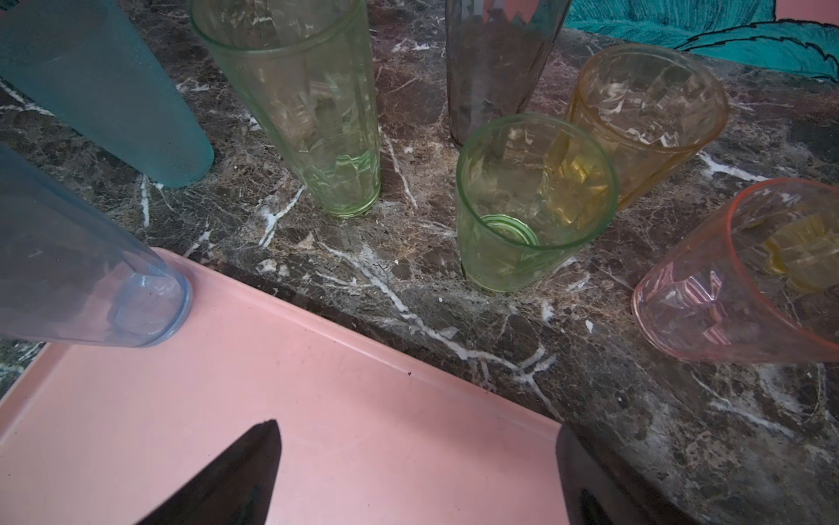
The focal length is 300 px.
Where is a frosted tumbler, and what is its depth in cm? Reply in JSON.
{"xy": [77, 59], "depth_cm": 17.6}
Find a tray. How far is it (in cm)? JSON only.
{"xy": [406, 447], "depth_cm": 19.0}
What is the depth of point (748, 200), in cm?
15.1
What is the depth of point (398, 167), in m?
0.278
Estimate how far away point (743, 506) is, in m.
0.175
